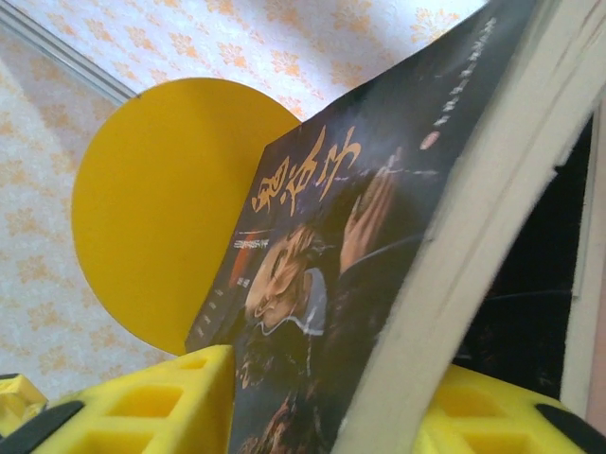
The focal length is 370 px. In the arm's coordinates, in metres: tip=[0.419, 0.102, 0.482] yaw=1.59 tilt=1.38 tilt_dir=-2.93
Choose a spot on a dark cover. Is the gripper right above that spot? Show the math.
Dark cover: pixel (346, 194)
Spot straight below the gripper: (308, 363)
Offset right in the picture ≈ 0.021 m
Offset up in the picture ≈ 0.048 m
Picture right, in the arm's axes = (cos(yaw), sin(yaw)) = (cos(1.59), sin(1.59)) = (-0.019, 1.000)
Picture up, in the arm's axes = (-sin(yaw), cos(yaw)) = (-1.000, -0.019)
Move = offset right * picture right + offset up * picture up = 0.021 * (-0.019, 1.000) + 0.048 * (-1.000, -0.019) = (-0.048, 0.020) m
Target = tip + move = (0.419, 0.102) + (-0.048, 0.020) = (0.371, 0.122) m
Distance to move = sqrt((-0.048)^2 + 0.020^2) = 0.052 m
Lined up (within 0.02 m)? 0.052 >= 0.02, so no
